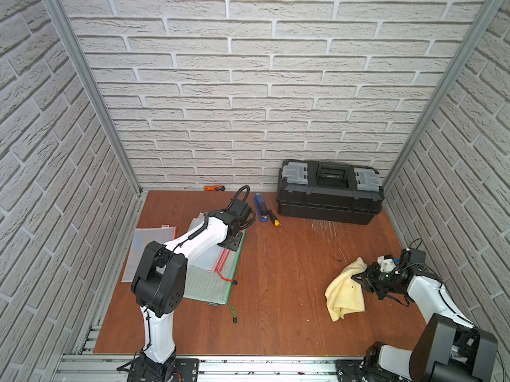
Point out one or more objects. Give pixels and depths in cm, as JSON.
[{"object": "yellow wiping cloth", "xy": [344, 296], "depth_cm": 85.6}, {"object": "red zip mesh document bag", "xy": [141, 235], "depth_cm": 108.5}, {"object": "white red zip document bag", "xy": [213, 258], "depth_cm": 99.4}, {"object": "green zip mesh document bag", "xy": [210, 275], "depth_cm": 95.5}, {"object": "yellow black screwdriver", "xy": [276, 221], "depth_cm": 108.5}, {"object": "black plastic toolbox", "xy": [309, 190], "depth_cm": 100.0}]
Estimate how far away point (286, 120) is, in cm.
99.6
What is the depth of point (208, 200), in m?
1.184
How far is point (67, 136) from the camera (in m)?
0.782
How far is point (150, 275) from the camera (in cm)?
52.2
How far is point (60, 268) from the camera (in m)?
0.760
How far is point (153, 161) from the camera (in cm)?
115.2
